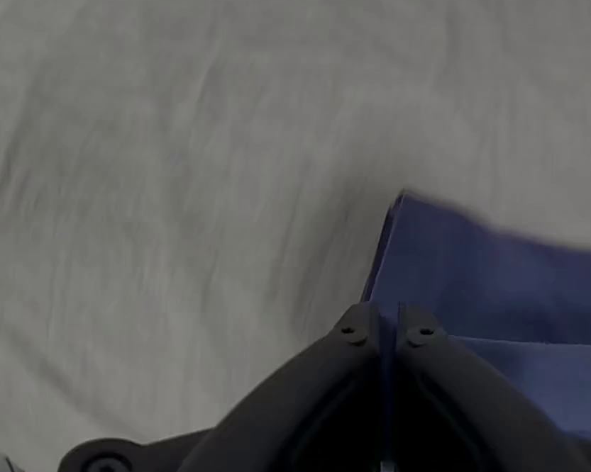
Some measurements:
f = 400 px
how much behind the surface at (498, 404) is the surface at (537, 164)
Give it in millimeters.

159 millimeters.

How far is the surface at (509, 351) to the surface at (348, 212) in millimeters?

116 millimeters.

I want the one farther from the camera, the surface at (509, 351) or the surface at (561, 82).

The surface at (561, 82).

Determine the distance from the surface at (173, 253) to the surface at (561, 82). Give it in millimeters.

304 millimeters.

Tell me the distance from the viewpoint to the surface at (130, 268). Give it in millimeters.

221 millimeters.

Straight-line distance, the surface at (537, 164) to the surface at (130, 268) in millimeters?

257 millimeters.

